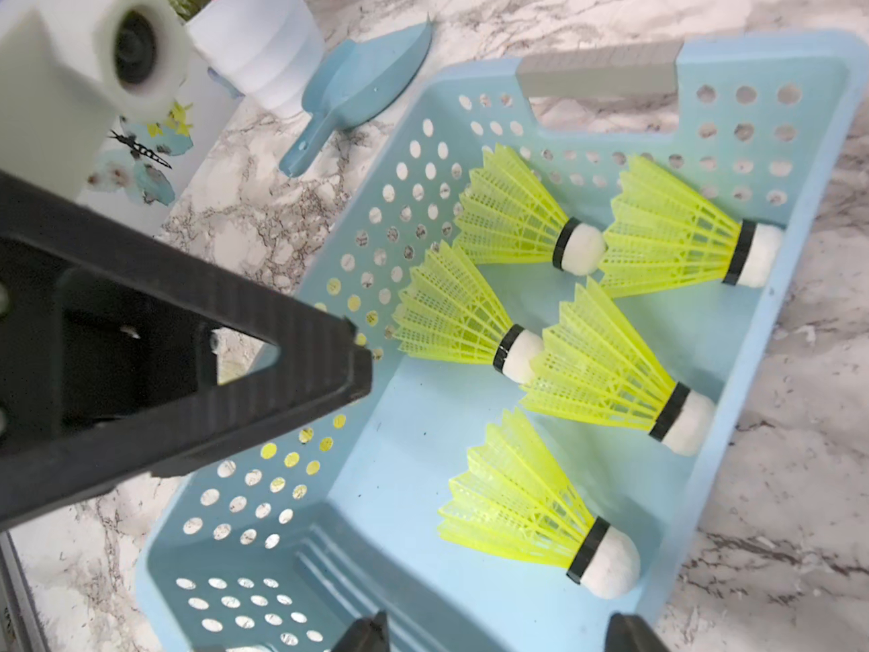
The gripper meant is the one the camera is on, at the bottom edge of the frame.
Quick one: lateral offset from the jaws to the shuttlecock at column 513, row 225? A rough figure will do.
I'd say 14 millimeters right.

Which vertical way does the arm shift, in its camera's picture, to aim straight at the shuttlecock at column 513, row 225?
Shift up.

How far ahead of the fingertips is the shuttlecock at column 513, row 225, measured along the gripper's pointing direction? A rough figure will do.
That'd be 195 millimeters.

